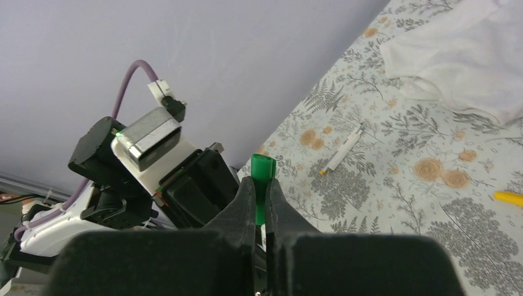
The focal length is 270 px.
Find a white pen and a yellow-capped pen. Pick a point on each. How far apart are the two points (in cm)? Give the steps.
White pen: pixel (353, 138), depth ≈ 54.1 cm
Yellow-capped pen: pixel (507, 197), depth ≈ 33.4 cm
Offset across the image ≈ 15.2 cm
Depth offset = 54.1 - 33.4 = 20.7 cm
Straight-line distance = √(offset across the image² + depth offset²) = √(15.2² + 20.7²) = 25.7 cm
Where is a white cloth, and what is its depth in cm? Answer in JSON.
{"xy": [454, 58], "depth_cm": 41.2}
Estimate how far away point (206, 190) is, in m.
0.244
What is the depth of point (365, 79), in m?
0.598
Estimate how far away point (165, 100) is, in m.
0.224
